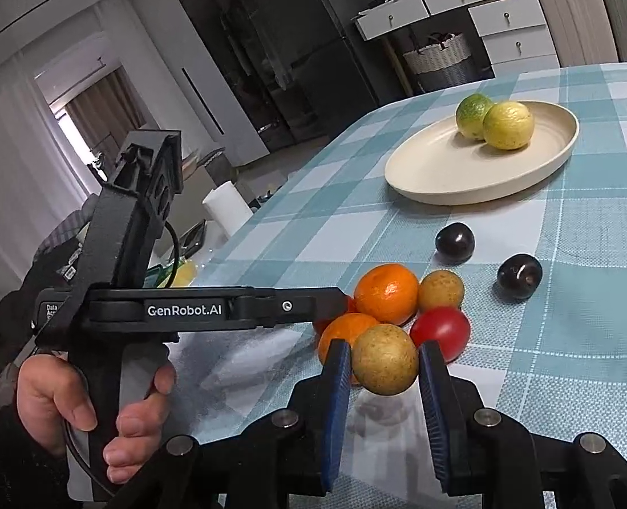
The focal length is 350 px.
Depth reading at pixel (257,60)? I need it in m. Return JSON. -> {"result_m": 2.372}
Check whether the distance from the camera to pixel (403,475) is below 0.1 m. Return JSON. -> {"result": false}
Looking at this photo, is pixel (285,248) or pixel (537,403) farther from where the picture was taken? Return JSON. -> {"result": "pixel (285,248)"}
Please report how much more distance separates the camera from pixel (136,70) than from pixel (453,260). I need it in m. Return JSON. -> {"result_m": 2.591}
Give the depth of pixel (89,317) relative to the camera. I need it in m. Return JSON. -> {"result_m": 0.142}
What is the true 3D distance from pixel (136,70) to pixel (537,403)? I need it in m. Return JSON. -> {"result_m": 3.800}
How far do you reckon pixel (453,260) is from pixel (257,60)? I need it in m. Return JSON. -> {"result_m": 2.677}
